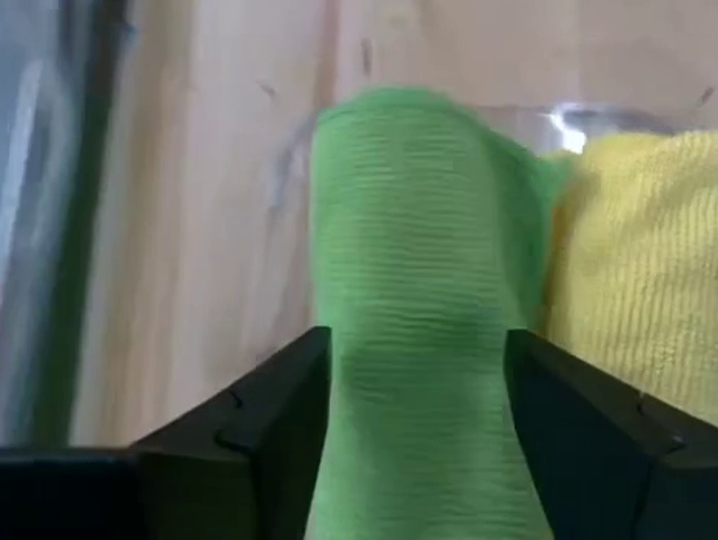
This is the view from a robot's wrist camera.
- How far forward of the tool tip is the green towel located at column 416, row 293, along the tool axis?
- Roughly 0.7 cm
